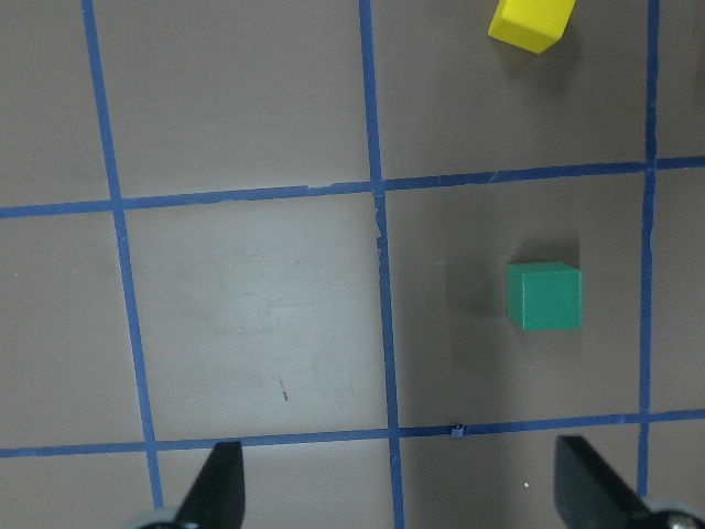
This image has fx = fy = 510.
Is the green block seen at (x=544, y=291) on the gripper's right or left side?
right

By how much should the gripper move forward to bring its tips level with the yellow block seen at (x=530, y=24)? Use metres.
0.25 metres

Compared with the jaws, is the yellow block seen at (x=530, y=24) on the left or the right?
right

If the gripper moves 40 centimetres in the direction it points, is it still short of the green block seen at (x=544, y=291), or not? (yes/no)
no

